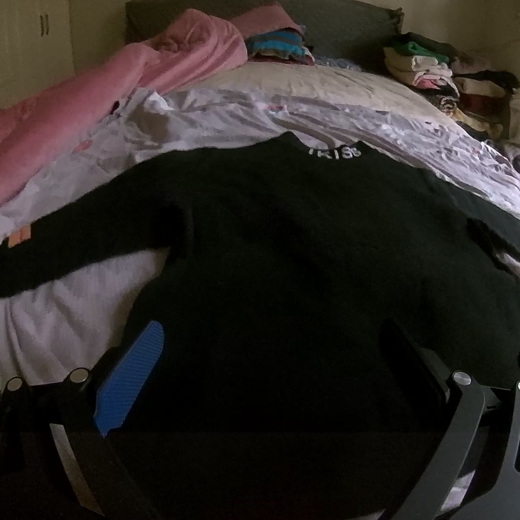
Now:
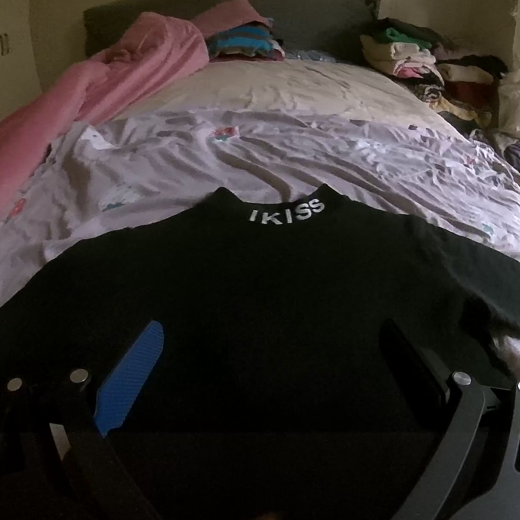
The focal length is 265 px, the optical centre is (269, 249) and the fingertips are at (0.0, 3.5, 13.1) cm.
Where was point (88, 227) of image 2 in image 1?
[177, 145]
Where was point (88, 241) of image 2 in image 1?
[178, 152]
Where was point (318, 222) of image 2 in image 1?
[356, 161]
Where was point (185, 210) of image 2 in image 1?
[259, 142]
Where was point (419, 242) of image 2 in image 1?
[430, 184]
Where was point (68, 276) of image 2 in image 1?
[151, 177]
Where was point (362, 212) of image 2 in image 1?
[387, 160]
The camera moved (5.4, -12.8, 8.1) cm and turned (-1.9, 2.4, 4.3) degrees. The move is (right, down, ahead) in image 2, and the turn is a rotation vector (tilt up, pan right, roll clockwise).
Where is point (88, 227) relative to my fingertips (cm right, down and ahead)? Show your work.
In image 1: (177, 145)
Lens distortion: too large to triangulate
Estimated depth ≈ 26.0 cm
Right of the camera ≈ -21.5 cm
Down from the camera ≈ -2.6 cm
Offset = (right, down, depth) − fingertips = (-21.5, -2.6, 26.0) − (0.0, 3.5, 13.1) = (-21.5, -6.1, 12.9) cm
Between the fingers? no
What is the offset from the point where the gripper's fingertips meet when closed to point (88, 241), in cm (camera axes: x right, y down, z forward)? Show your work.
In image 1: (178, 152)
Lens distortion: too large to triangulate
Estimated depth ≈ 24.3 cm
Right of the camera ≈ -20.0 cm
Down from the camera ≈ -0.8 cm
Offset = (right, down, depth) − fingertips = (-20.0, -0.8, 24.3) − (0.0, 3.5, 13.1) = (-20.0, -4.3, 11.2) cm
Between the fingers? no
